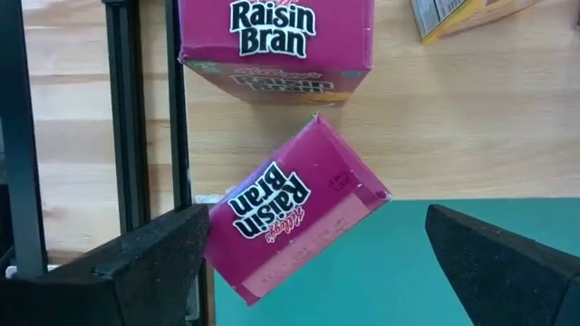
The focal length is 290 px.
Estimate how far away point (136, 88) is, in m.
0.275
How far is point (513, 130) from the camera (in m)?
0.218
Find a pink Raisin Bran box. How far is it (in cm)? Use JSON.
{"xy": [313, 190], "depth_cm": 10.5}
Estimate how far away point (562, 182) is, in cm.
21.8
